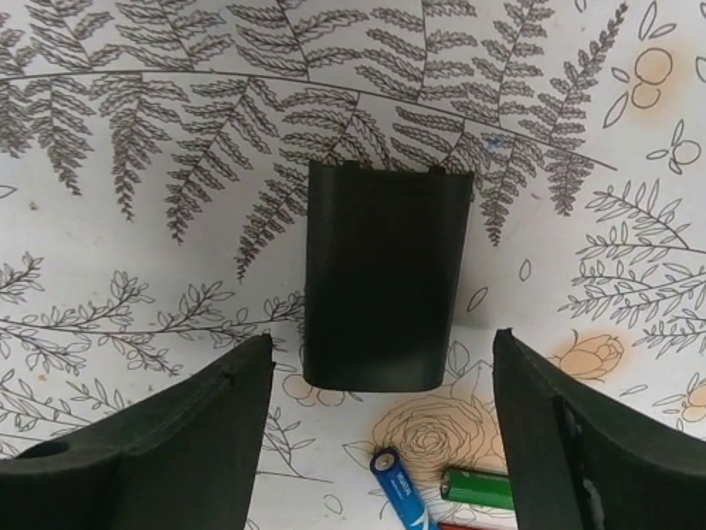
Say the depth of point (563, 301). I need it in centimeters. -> Point (563, 301) sits about 15.2 cm away.
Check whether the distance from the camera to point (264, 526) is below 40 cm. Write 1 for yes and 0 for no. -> 1
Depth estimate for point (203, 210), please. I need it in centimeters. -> That's 13.9 cm.
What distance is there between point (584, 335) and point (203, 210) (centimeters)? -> They're about 11.1 cm apart.
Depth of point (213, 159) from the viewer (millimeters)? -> Around 133 mm.
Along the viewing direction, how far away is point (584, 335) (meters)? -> Somewhere near 0.158 m.
